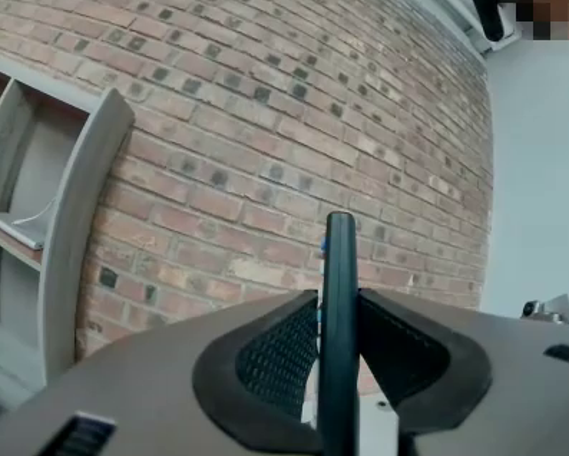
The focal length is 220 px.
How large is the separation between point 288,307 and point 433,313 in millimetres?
60

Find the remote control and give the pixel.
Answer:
[340, 253]

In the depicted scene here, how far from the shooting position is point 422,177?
2.054 feet

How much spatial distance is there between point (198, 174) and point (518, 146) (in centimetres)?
138.8

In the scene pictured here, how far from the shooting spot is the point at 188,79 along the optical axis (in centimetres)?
44.2

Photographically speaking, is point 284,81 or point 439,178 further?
point 439,178

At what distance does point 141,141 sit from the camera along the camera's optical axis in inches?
17.03

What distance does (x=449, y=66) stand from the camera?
0.669 meters

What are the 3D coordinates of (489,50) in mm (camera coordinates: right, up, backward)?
(1372, 1200, -741)

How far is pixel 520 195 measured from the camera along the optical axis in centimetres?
63.0

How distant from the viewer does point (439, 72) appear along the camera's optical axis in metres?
0.649

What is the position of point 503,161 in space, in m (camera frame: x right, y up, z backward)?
(1.114, 0.303, -0.716)

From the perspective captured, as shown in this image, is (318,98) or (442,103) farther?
(442,103)

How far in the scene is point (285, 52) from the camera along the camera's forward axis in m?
0.489

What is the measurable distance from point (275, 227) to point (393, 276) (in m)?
0.391

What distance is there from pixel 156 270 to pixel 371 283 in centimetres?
53.9

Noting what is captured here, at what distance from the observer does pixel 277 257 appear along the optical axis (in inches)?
20.51

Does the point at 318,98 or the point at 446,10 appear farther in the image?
the point at 446,10
